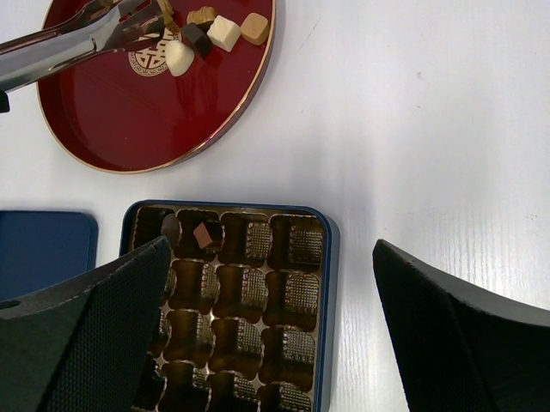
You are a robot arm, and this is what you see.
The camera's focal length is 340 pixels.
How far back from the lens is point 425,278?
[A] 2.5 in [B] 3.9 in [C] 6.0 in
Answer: [B]
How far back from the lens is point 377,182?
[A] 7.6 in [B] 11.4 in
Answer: [B]
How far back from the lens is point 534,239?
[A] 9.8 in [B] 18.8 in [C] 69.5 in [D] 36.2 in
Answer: [A]
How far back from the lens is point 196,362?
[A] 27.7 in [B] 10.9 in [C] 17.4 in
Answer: [B]
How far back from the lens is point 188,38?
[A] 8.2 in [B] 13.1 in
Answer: [B]
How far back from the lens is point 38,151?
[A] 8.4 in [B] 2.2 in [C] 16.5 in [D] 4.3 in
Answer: [C]
